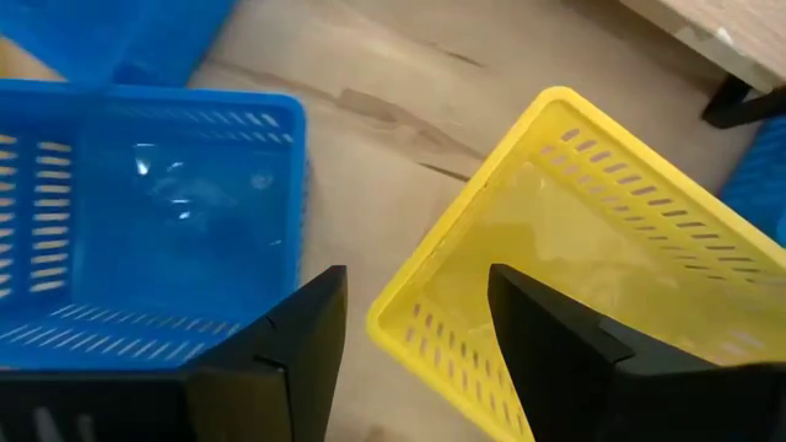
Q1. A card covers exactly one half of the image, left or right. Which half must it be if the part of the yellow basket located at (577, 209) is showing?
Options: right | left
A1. left

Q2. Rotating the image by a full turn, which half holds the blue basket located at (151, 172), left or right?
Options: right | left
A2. left

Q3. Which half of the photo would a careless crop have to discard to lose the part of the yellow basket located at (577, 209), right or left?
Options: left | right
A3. right

